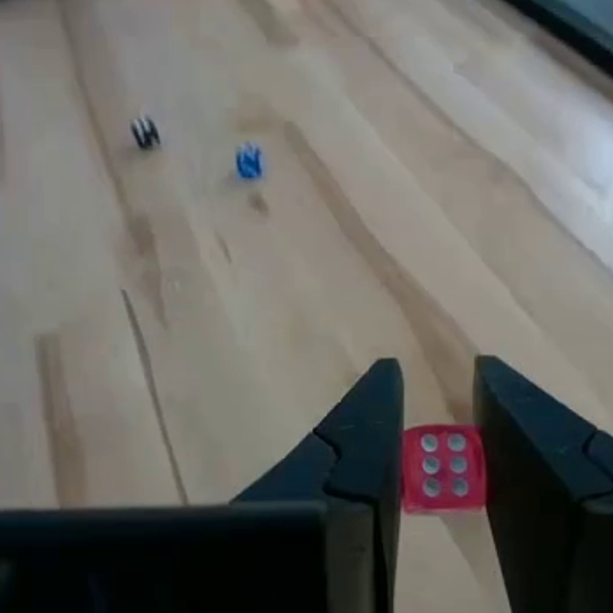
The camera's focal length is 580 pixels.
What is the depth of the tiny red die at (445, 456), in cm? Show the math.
True size ≈ 1.4 cm
Edges: (445, 425), (445, 510)
Size in the image = 510 − 425 = 85 px
Depth = focal length × true size / size in the image = 580 × 1.4 / 85 = 9.6 cm
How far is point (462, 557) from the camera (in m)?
0.212
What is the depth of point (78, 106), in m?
0.397
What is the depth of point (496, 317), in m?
0.282
